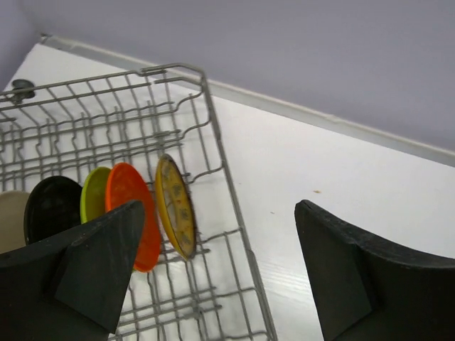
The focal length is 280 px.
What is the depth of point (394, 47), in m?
0.367
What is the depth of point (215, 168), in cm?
48.2
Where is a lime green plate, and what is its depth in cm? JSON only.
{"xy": [92, 192], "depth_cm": 32.6}
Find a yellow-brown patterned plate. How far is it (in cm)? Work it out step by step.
Position in the image: (176, 207)
Edge pixels: (161, 156), (188, 258)
Span in pixels = sqrt((188 - 161)^2 + (258 - 156)^2) = 106 px
True span: about 14.1 cm
Depth = focal length * true span / span in pixels = 280 * 14.1 / 106 = 37.2 cm
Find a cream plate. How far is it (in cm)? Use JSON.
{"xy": [9, 217], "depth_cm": 34.2}
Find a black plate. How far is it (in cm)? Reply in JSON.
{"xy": [51, 207], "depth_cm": 33.5}
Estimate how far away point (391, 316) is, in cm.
6.6
